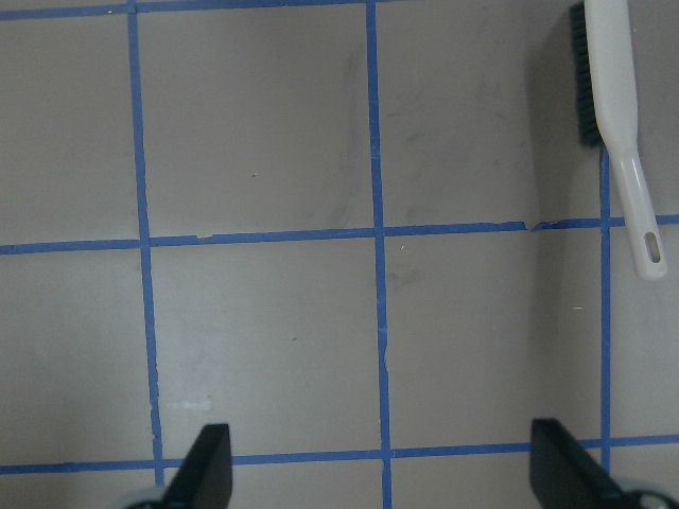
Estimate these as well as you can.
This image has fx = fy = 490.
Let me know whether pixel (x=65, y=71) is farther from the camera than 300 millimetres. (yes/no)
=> yes
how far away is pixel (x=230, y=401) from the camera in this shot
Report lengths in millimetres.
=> It's 524 millimetres away.
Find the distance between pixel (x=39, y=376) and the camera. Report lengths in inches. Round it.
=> About 20 inches from the camera.
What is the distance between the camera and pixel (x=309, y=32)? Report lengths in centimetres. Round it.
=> That's 50 centimetres.
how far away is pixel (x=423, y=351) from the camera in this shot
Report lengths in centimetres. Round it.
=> I'd say 52 centimetres.
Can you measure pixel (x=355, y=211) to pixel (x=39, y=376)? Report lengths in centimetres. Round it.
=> Somewhere around 38 centimetres.
